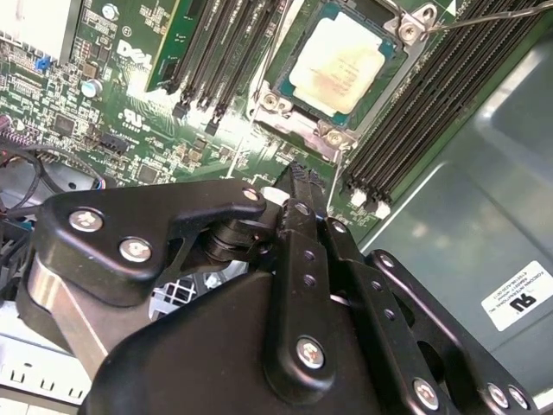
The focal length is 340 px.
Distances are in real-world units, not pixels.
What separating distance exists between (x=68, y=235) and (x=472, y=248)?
17.8cm

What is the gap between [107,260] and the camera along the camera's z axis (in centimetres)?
6.4

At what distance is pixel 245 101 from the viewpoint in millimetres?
207

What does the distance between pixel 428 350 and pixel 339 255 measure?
3.7 cm

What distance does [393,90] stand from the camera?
7.97 inches

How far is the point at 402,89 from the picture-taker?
0.20m

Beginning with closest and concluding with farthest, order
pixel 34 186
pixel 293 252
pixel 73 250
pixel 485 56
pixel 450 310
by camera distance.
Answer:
pixel 73 250 < pixel 293 252 < pixel 450 310 < pixel 485 56 < pixel 34 186

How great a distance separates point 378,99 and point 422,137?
3.9 centimetres

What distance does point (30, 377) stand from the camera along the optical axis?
0.740 feet

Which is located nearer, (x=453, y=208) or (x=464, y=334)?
(x=464, y=334)

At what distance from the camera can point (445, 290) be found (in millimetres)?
176

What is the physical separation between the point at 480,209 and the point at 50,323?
0.625ft

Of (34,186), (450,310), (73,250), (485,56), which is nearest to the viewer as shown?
(73,250)

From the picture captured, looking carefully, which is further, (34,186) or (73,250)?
(34,186)

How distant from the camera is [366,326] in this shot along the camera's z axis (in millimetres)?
81

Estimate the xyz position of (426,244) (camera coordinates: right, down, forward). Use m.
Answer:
(0.090, 0.023, 0.204)

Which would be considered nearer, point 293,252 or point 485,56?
point 293,252

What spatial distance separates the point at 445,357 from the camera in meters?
0.10

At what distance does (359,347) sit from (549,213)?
12.2 cm

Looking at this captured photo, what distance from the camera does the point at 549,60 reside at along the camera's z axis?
0.18 metres

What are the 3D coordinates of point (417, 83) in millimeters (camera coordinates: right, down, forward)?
(83, -71, 199)

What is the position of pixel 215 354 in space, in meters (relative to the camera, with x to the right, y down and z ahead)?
(-0.010, 0.026, 0.060)

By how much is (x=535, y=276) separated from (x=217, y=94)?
18.2 cm
